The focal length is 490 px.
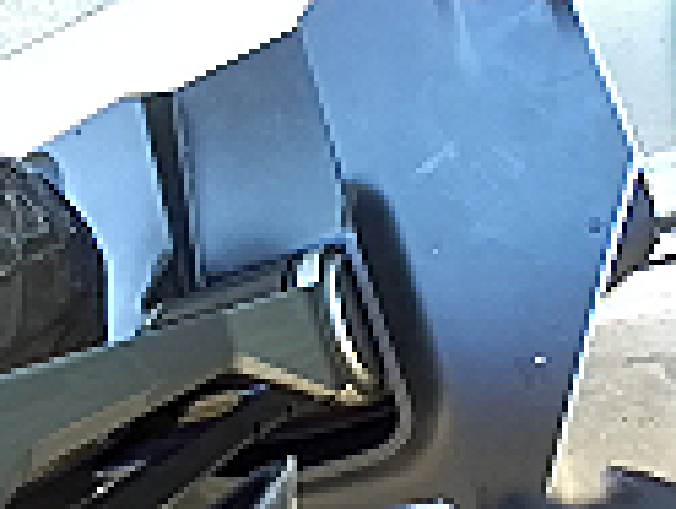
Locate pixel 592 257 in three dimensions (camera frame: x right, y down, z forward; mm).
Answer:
(192, 2, 353)

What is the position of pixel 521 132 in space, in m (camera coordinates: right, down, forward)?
(0.149, -0.099, 0.383)

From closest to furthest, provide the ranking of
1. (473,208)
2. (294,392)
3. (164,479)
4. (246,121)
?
(164,479) < (294,392) < (473,208) < (246,121)

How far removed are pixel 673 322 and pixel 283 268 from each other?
1.766 feet

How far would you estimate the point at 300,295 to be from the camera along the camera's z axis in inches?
13.13

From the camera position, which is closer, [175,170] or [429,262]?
[429,262]

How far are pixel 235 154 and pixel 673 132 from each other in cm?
53.5

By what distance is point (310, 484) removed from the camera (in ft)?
1.348

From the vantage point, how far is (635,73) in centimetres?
58.4

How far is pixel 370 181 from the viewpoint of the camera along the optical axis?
43.3cm

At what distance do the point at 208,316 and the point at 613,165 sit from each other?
1.005 feet

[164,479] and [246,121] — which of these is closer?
[164,479]

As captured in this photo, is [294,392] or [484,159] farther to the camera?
[484,159]

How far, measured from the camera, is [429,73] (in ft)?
1.380

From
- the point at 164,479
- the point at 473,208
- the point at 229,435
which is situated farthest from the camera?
the point at 473,208

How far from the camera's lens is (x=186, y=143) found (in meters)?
0.576

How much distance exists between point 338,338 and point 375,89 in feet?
0.760

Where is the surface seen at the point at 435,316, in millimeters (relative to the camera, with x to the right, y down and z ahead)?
(79, 51, 392)

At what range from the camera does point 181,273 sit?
53.7 centimetres

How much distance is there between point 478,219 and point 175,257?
12.79 inches

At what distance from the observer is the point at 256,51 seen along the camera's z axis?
1.799 feet

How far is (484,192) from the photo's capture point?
0.391 metres

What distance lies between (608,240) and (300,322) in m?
0.235
